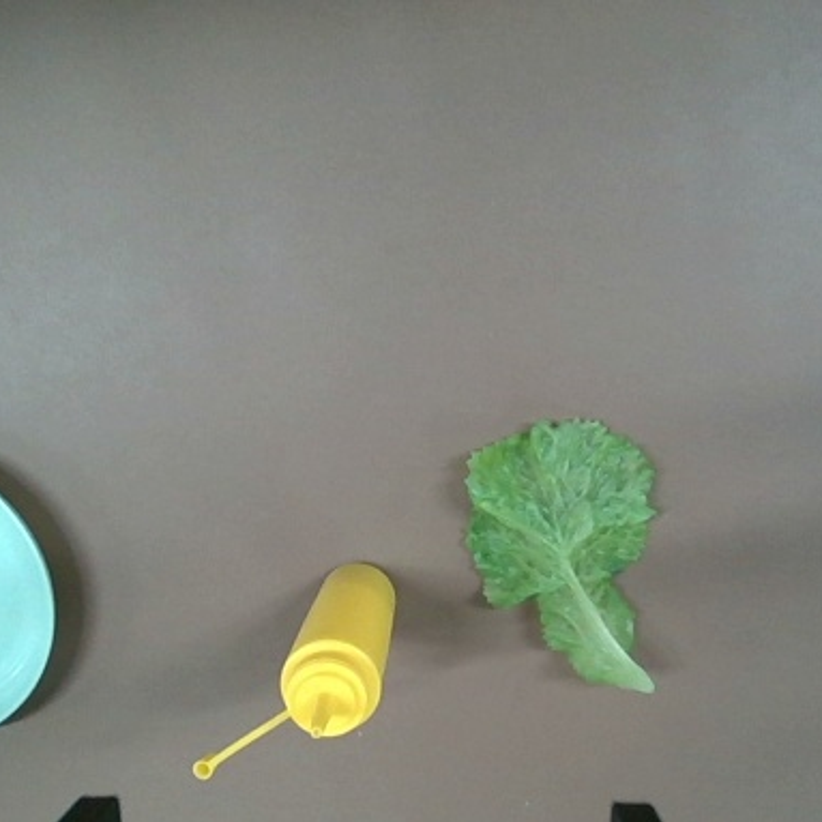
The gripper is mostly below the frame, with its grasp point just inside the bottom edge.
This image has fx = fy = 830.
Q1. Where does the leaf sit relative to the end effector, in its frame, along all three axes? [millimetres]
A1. Looks like 91 mm right, 37 mm up and 332 mm forward.

